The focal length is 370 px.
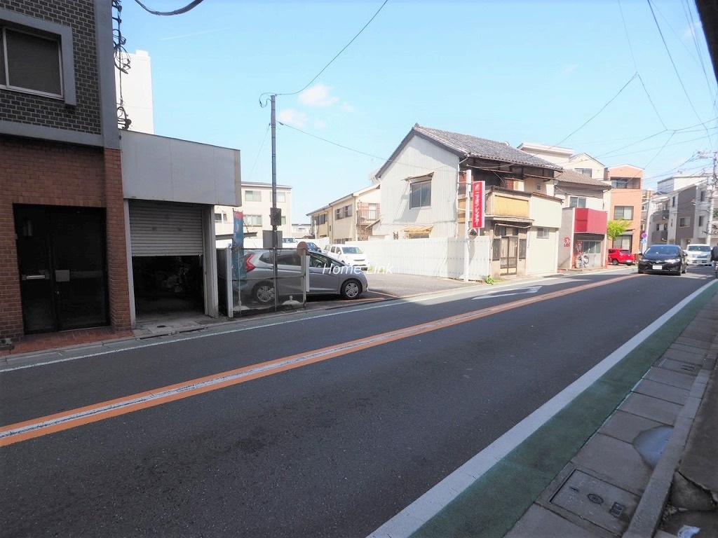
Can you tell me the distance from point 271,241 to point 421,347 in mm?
5114

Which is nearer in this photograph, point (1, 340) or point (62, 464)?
point (62, 464)

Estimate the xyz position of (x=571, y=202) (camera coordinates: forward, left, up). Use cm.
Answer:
(3016, -1714, 539)

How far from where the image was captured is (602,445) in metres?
3.31

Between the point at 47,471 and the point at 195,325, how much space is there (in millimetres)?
5363

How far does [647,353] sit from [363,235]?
2801 centimetres

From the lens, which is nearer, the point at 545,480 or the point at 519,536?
the point at 519,536

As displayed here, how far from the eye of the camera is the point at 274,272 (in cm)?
983

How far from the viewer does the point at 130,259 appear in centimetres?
801

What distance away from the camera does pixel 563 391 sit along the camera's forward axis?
14.4 feet

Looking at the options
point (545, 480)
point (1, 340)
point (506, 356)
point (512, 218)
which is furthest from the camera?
point (512, 218)

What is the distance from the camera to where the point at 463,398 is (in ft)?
13.8

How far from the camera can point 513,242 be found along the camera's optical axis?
20.7 metres

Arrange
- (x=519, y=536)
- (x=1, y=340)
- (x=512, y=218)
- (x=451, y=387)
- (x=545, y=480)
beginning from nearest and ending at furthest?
(x=519, y=536)
(x=545, y=480)
(x=451, y=387)
(x=1, y=340)
(x=512, y=218)

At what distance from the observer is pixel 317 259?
11641mm

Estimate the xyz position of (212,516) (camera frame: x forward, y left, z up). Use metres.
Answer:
(2.42, 0.95, -1.60)

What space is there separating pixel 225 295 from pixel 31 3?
6.63 m

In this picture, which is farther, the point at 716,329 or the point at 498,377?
the point at 716,329

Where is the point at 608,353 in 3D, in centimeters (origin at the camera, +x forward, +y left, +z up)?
(586, -390, -132)

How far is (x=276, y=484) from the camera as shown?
9.00ft

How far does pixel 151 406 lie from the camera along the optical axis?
400cm

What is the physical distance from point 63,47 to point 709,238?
54.9 meters

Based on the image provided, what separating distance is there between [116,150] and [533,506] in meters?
8.96
